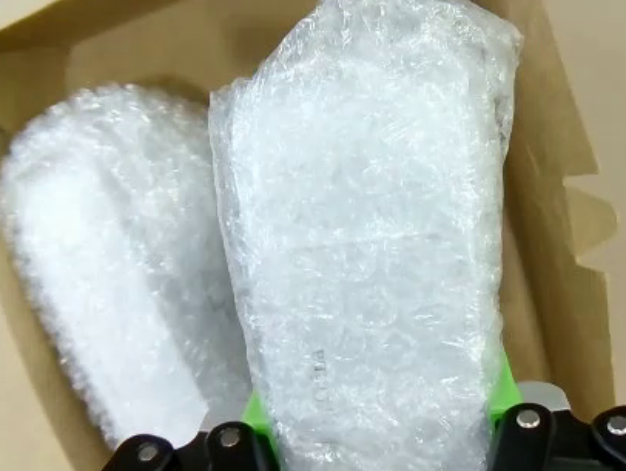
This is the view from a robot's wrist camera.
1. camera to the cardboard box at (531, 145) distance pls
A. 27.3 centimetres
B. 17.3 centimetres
B
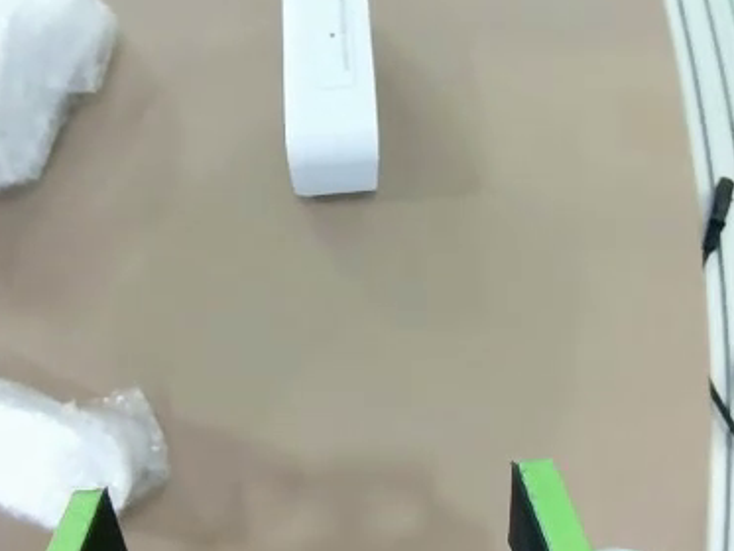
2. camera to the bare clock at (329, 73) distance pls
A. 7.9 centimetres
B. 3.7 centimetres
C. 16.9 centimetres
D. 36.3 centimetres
D
